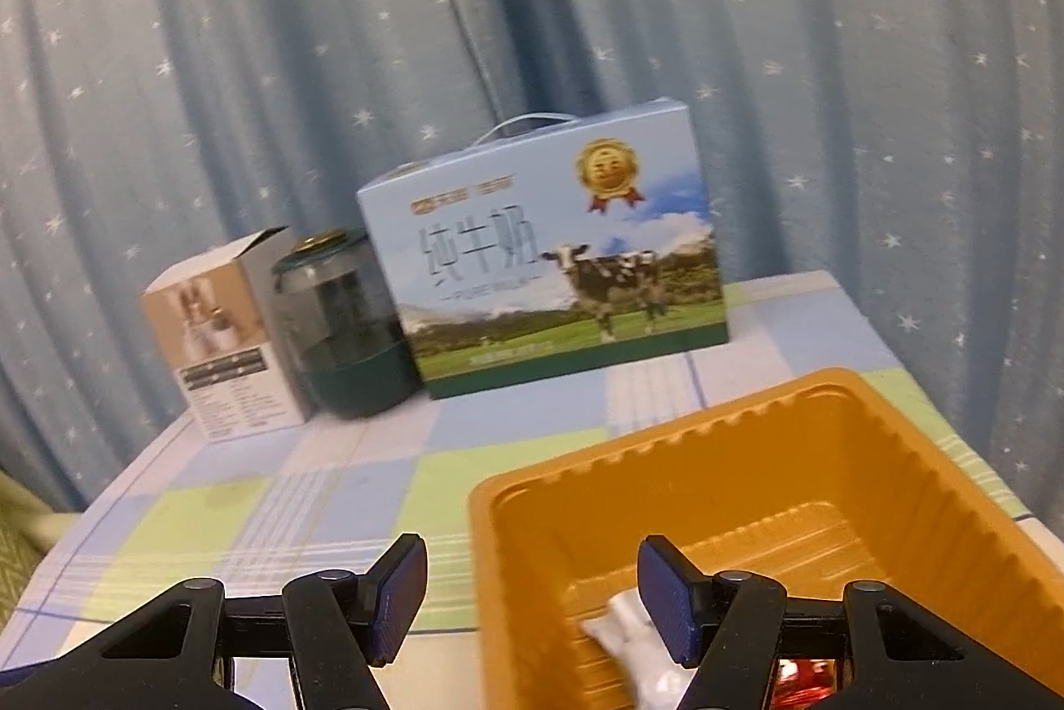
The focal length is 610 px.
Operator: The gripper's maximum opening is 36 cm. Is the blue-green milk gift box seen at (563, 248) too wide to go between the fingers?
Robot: no
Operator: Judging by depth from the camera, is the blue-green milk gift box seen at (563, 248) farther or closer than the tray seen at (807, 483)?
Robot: farther
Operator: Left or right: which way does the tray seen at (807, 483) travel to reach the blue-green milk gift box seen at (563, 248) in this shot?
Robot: left
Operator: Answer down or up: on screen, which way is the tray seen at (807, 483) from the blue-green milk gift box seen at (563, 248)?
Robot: down
